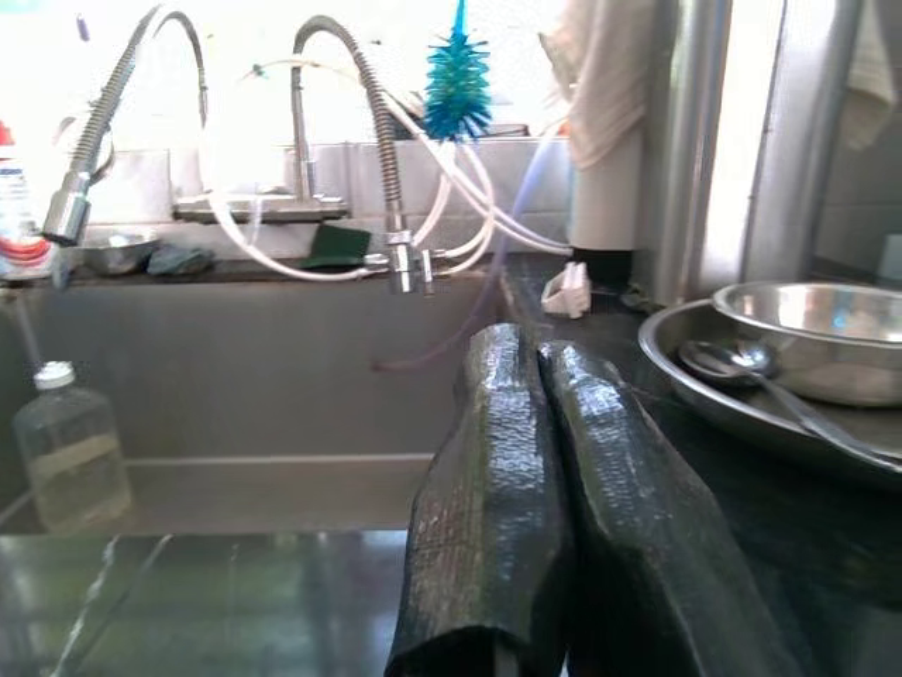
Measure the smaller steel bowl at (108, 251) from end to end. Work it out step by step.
Real span ≈ 7.2 cm
Opposite edges: (82, 251), (152, 251)
Apparent span = 152 - 82 = 70 px
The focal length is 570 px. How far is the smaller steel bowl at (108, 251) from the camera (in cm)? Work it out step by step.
Depth = focal length * real span / apparent span = 570 * 7.2 / 70 = 58.6 cm
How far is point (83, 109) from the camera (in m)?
0.61
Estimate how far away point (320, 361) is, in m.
0.62
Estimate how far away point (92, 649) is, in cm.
14.8
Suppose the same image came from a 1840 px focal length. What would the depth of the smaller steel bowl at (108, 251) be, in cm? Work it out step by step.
Depth = focal length * real span / apparent span = 1840 * 7.2 / 70 = 189.3 cm
